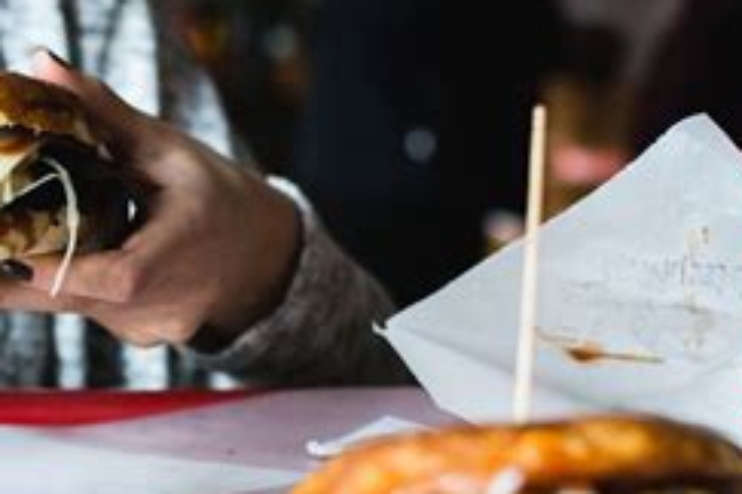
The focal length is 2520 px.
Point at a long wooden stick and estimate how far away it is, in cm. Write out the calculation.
Pixel: (529, 272)
Opposite edges: (520, 422), (541, 105)
Size in pixels = √((541 - 520)² + (422 - 105)²) = 318 px
True size ≈ 7.8 cm
Depth = focal length × true size / size in pixels = 2520 × 7.8 / 318 = 61.8 cm
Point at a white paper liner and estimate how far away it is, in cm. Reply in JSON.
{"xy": [615, 297], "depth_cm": 81.8}
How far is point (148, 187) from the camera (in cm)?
86.4
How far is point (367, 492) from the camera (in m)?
0.59
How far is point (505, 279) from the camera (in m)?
0.84
